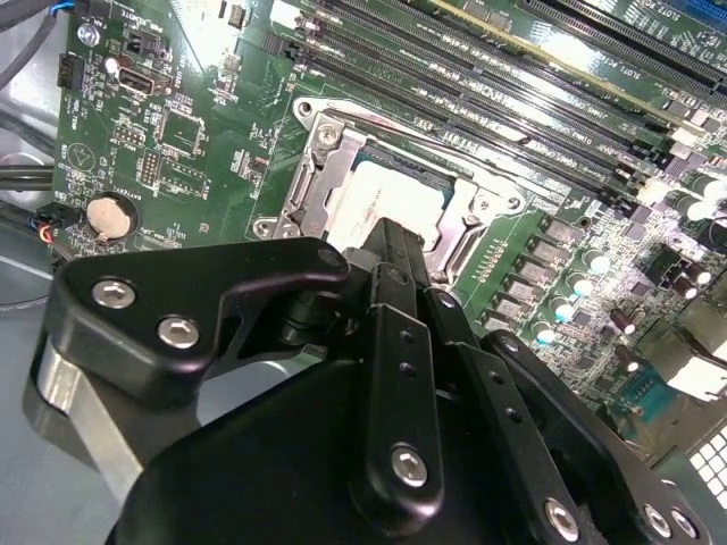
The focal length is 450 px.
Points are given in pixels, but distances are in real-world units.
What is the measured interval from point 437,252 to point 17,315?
0.602ft

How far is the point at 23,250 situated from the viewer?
8.76 inches

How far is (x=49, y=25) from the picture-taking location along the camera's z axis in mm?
149

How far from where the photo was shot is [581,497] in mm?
94

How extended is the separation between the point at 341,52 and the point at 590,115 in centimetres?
9.8

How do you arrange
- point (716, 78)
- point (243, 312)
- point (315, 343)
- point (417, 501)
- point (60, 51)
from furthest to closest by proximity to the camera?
point (60, 51) → point (716, 78) → point (315, 343) → point (243, 312) → point (417, 501)

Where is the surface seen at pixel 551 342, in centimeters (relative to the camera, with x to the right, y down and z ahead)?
(9.3, 3.6, 22.1)

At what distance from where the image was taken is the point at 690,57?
15.4cm

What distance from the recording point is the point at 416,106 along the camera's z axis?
0.176 m

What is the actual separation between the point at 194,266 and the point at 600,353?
0.676ft

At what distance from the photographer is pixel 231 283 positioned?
0.291 ft

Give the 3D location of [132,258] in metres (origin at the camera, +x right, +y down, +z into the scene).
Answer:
(-0.042, -0.002, 0.081)

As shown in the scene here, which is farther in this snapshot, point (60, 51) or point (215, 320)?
point (60, 51)

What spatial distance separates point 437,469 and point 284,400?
27 mm

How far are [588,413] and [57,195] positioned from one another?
23.0cm

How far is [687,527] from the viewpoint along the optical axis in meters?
0.082

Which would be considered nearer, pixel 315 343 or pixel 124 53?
pixel 315 343

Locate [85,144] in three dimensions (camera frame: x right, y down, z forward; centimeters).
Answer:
(-12.1, -5.4, 19.5)

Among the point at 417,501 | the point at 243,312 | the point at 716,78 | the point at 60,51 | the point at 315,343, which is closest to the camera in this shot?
the point at 417,501

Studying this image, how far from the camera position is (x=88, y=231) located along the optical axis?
213mm

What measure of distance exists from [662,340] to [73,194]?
279mm

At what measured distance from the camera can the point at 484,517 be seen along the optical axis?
0.070 m

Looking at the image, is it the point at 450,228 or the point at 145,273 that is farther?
the point at 450,228
